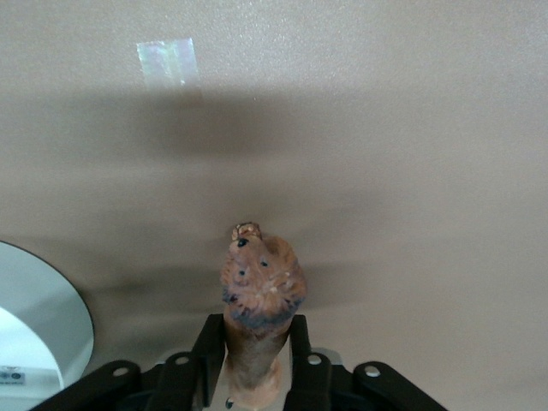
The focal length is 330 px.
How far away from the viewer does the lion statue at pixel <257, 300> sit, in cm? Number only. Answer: 12.2
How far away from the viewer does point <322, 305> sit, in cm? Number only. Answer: 20.5
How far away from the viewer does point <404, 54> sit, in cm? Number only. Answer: 15.9
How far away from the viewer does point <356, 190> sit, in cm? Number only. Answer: 18.1
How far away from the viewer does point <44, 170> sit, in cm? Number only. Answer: 15.5
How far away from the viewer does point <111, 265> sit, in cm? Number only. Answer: 17.6
